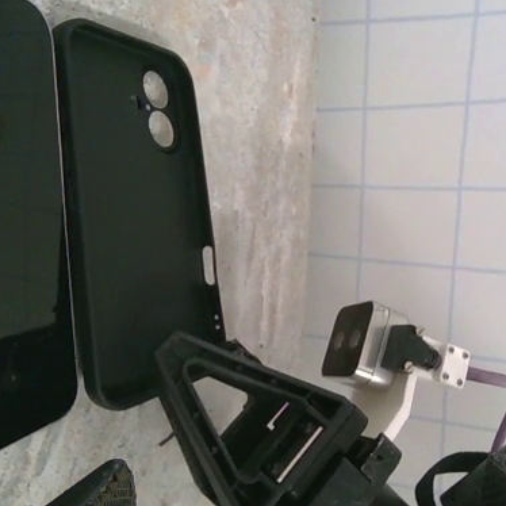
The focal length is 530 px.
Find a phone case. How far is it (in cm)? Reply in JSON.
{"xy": [141, 237], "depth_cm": 23.9}
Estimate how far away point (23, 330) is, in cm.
18.0
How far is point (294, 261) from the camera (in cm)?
41.8
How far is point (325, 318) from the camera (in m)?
0.519
